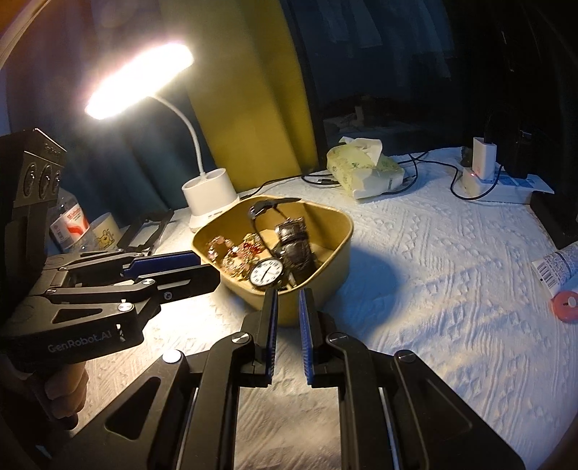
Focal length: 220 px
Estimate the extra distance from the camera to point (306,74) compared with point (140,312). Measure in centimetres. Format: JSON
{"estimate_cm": 23.7}
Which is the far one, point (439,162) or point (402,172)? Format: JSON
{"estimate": "point (439,162)"}
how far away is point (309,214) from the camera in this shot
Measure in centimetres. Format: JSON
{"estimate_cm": 23.7}
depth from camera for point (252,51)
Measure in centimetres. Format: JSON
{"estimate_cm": 26.4}
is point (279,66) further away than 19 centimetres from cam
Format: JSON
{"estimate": true}
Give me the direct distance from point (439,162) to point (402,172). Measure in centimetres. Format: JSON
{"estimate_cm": 16.7}
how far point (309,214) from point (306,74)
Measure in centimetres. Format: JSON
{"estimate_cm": 28.1}
